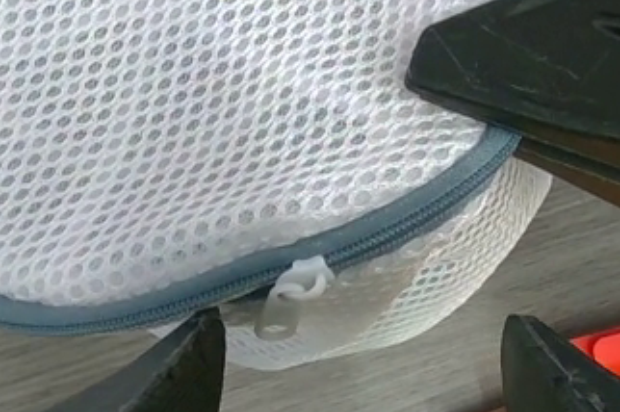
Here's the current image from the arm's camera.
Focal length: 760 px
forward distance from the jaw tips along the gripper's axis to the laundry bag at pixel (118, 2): 0.045 m.
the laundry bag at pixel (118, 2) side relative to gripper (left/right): Left.
